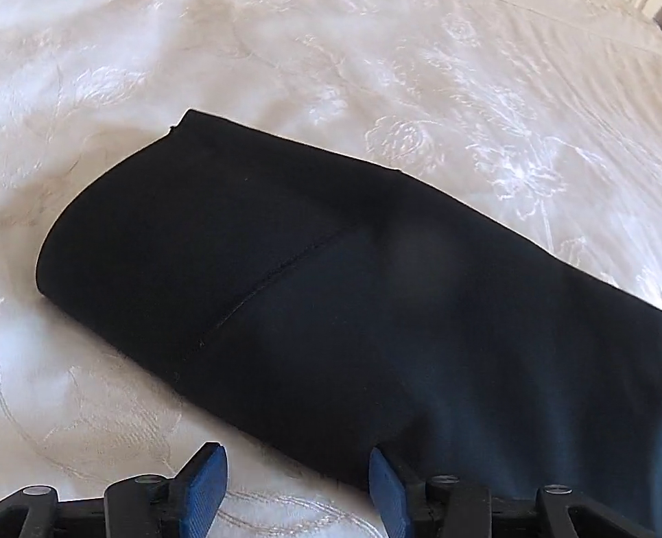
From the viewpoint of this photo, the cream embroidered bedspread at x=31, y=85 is 259 mm away.
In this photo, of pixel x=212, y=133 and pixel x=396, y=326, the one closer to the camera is pixel x=396, y=326.
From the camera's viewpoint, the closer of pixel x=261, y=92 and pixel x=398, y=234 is pixel x=398, y=234.
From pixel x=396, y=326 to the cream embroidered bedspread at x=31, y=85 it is 256 mm.
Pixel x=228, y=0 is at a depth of 387 mm.
